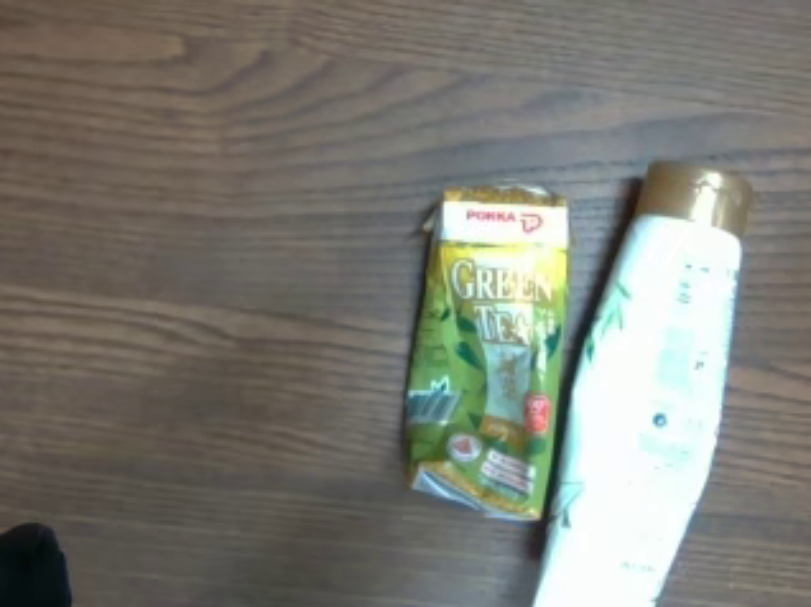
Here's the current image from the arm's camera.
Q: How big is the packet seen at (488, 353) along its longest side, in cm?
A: About 13.1 cm.
